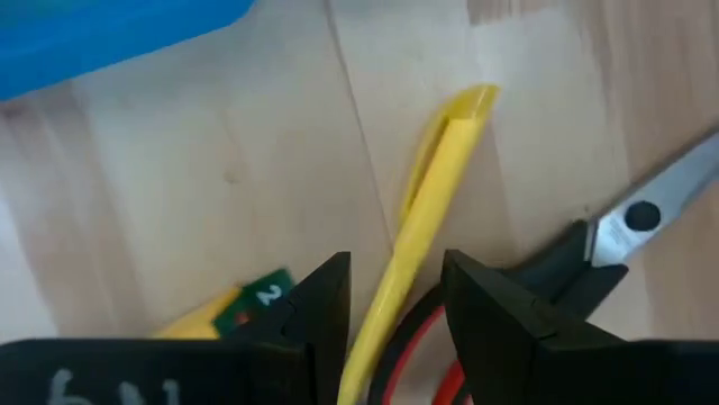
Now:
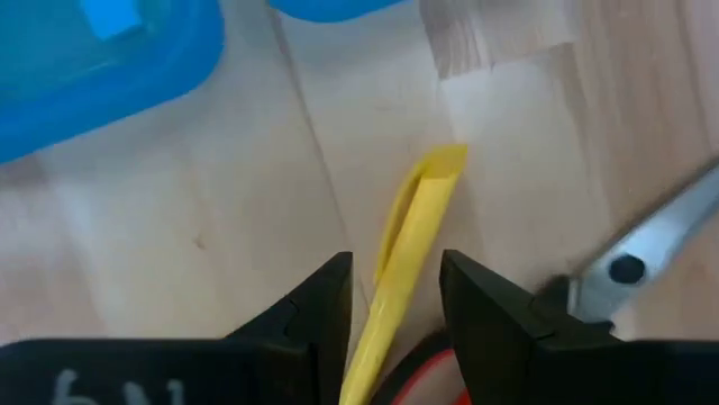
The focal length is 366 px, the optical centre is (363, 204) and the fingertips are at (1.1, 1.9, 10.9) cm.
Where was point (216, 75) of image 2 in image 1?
[253, 13]
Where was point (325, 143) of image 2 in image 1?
[356, 84]
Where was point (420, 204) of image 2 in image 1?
[448, 144]
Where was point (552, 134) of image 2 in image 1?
[576, 82]
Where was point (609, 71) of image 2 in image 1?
[636, 21]
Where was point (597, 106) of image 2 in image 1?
[622, 55]
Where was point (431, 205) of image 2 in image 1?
[459, 143]
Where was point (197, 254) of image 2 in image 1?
[227, 191]
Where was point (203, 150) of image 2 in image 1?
[238, 87]
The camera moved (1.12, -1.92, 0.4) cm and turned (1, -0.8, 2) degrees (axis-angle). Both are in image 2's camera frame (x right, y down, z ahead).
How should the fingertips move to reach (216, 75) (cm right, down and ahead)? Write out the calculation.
Match in image 1: (253, 13)
Lens distortion: small
Corrected for the turn = (253, 13) rotated by (-1, 0.8, -2) degrees = (253, 26)
Disparity in y = 26 - 75 = -49 px
Pixels from centre = 26 - 204 = -178 px
Depth = (focal length * move down - pixels from centre * move ahead) / disparity = (366 * (-1.92) - (-178) * 0.4) / (-49) = (-702.72 - (-71.2)) / (-49) = -631.52 / (-49) = 12.9 cm
Right of the camera = (x - centre x) * depth / focal length = (216 - 363) * 12.9 / 366 = -5.2 cm
Down from the camera = (y - centre y) * depth / focal length = (75 - 204) * 12.9 / 366 = -4.5 cm
Offset = (right, down, depth) - fingertips = (-5.2, -4.5, 12.9) - (1.1, 1.9, 10.9) = (-6.3, -6.4, 2.0) cm
Between the fingers? no
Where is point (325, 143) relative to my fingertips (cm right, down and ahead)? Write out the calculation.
Match in image 1: (356, 84)
Lens distortion: small
Corrected for the turn = (356, 84) rotated by (-1, 0.8, -2) degrees = (357, 91)
Disparity in y = 91 - 143 = -52 px
Pixels from centre = 91 - 204 = -113 px
Depth = (focal length * move down - pixels from centre * move ahead) / disparity = (366 * (-1.92) - (-113) * 0.4) / (-52) = (-702.72 - (-45.2)) / (-52) = -657.52 / (-52) = 12.6 cm
Right of the camera = (x - centre x) * depth / focal length = (325 - 363) * 12.6 / 366 = -1.3 cm
Down from the camera = (y - centre y) * depth / focal length = (143 - 204) * 12.6 / 366 = -2.1 cm
Offset = (right, down, depth) - fingertips = (-1.3, -2.1, 12.6) - (1.1, 1.9, 10.9) = (-2.4, -4.0, 1.7) cm
Between the fingers? no
